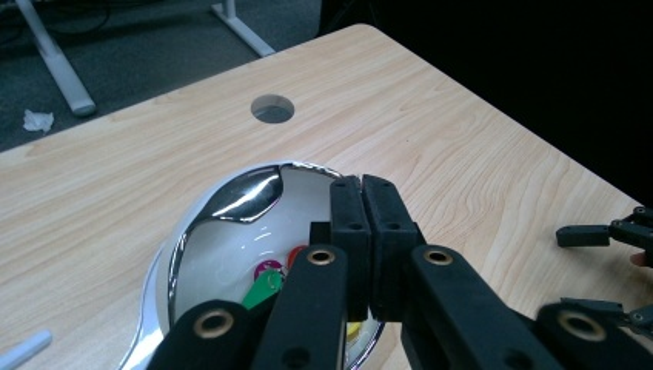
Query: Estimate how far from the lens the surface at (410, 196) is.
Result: Around 34 cm.
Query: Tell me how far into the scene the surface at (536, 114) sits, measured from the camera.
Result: That's 104 cm.
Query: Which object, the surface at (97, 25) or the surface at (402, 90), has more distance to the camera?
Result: The surface at (97, 25) lies farther out.
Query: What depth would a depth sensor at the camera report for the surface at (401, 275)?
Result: Roughly 8 cm from the viewpoint.
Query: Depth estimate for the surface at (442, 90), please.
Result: Somewhere near 46 cm.
